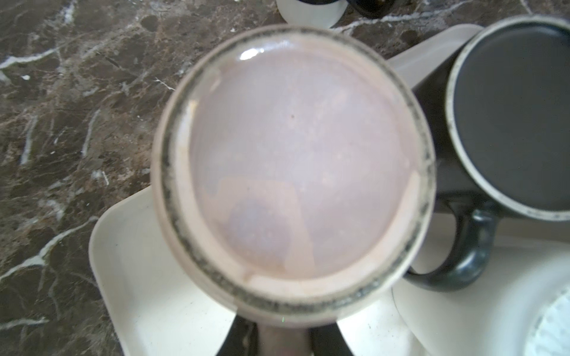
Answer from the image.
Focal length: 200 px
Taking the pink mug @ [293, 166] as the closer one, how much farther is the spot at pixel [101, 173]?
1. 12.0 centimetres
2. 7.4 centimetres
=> 1
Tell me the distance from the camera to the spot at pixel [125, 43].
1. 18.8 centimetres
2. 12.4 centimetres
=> 1
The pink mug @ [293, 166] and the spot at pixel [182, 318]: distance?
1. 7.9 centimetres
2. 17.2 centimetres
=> 2
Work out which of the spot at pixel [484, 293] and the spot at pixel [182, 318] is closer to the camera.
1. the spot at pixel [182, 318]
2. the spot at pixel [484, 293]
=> 2
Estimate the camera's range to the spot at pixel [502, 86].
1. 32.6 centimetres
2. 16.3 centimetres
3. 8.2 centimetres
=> 3
